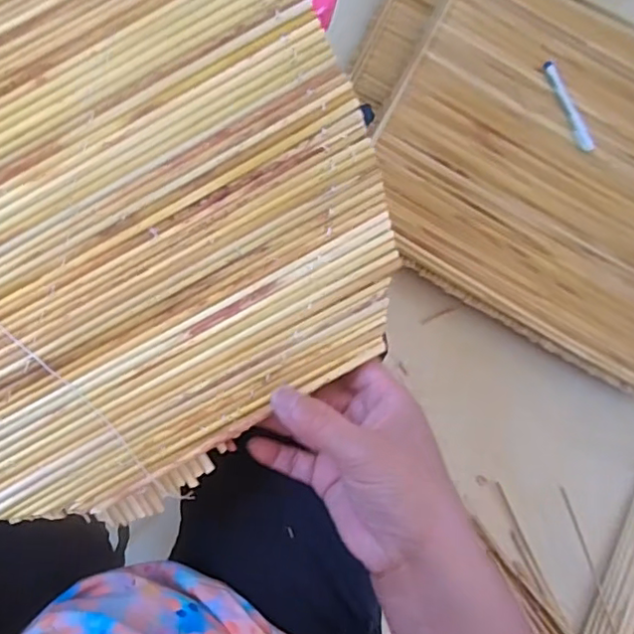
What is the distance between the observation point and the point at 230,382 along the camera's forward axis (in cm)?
30.4

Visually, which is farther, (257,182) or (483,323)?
(483,323)

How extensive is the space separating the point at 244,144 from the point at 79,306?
112 millimetres

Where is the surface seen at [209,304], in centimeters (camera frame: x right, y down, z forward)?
(-5.7, -0.5, 30.0)

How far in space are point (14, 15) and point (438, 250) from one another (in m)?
0.613

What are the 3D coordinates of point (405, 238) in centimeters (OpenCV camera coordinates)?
(9.4, -8.6, 79.6)

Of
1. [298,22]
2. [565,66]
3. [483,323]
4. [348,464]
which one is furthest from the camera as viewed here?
[565,66]

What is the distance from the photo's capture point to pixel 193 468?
11.83 inches

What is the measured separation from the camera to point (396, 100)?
854 millimetres

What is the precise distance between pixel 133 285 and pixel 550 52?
2.745 ft

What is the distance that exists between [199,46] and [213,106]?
0.090ft

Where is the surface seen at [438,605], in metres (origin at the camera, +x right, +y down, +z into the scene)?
(0.054, 0.138, 0.281)

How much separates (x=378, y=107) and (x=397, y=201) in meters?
0.137

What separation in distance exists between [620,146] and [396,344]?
40.1 cm

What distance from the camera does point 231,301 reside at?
0.304m

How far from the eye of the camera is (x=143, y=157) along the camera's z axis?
28.9 centimetres

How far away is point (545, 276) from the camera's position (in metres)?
0.857

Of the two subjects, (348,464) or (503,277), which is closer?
(348,464)

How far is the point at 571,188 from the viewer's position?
0.914m

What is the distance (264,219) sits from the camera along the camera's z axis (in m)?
0.309

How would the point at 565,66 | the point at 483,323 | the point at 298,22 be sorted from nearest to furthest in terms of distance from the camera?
the point at 298,22, the point at 483,323, the point at 565,66

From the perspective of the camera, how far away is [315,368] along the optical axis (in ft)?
1.037

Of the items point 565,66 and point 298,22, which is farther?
point 565,66
